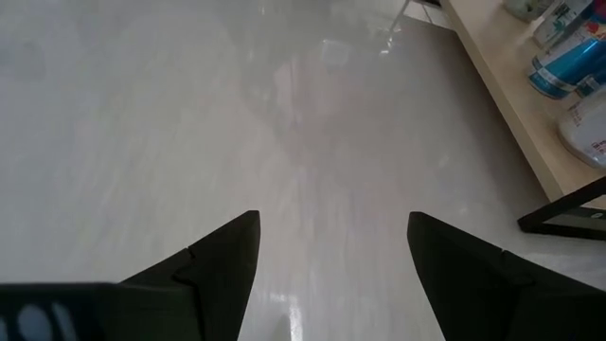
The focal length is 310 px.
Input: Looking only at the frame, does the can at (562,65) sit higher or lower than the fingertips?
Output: Higher
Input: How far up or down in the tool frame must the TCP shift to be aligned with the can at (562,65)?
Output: Up: 4.9 cm
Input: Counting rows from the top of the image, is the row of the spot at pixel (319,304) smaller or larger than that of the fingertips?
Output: Larger
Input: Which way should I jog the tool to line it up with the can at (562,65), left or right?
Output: Right
